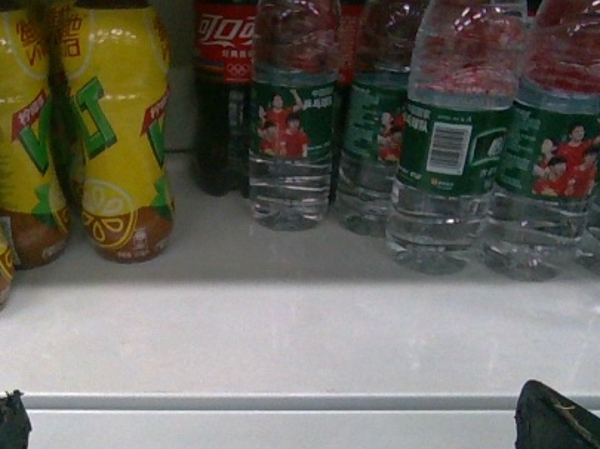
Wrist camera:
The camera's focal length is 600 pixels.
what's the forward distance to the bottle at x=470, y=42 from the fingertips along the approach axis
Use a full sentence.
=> Looking down the gripper's axis, the fingertips are behind the bottle at x=470, y=42 by 29.7 centimeters.
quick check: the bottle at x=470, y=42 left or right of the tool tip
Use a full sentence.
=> The side of the gripper that the bottle at x=470, y=42 is on is the right.
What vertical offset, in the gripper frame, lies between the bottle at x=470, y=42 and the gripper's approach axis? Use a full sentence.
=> On the wrist cam picture, the bottle at x=470, y=42 is away from where the fingers aim, vertically, by 1.6 centimeters up.
